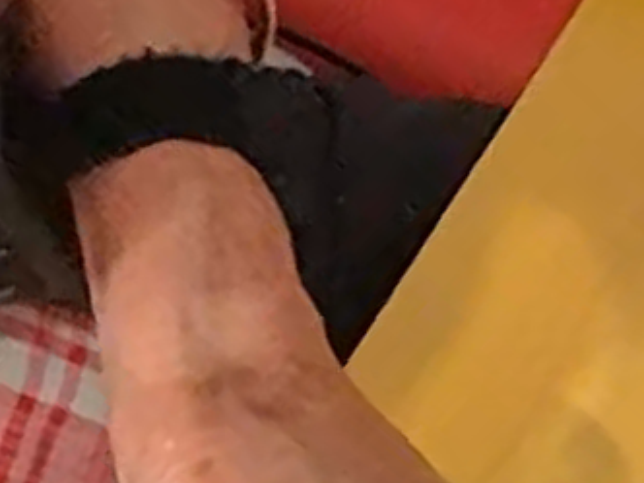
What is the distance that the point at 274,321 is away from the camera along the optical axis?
0.202 metres

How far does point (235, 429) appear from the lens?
18.5 cm

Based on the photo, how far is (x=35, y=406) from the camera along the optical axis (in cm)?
27.6

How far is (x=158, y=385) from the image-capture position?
194mm

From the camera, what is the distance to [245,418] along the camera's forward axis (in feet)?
0.611

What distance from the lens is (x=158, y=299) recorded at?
201 mm

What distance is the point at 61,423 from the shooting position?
11.19 inches

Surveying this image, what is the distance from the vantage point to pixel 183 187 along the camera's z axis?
0.696 ft

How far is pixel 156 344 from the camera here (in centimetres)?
19.8
